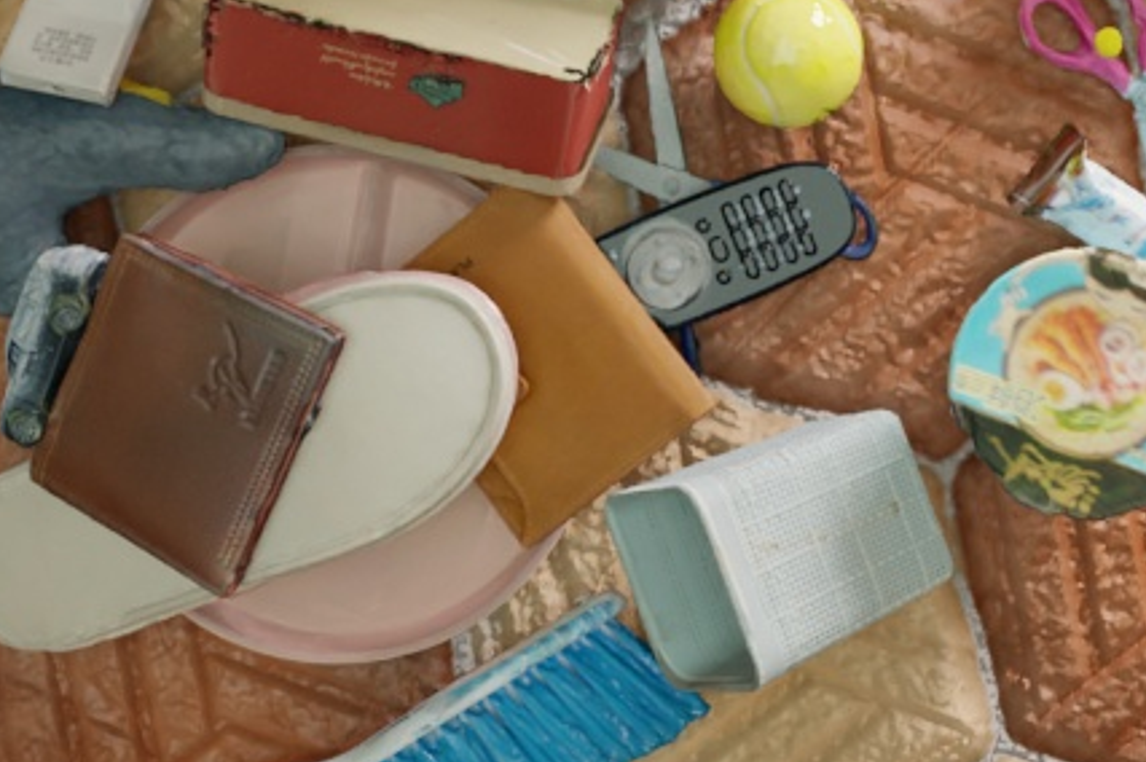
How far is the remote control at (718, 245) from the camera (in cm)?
107.3
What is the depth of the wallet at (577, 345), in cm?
105.3
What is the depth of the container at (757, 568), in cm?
104.2
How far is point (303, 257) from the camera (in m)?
1.08
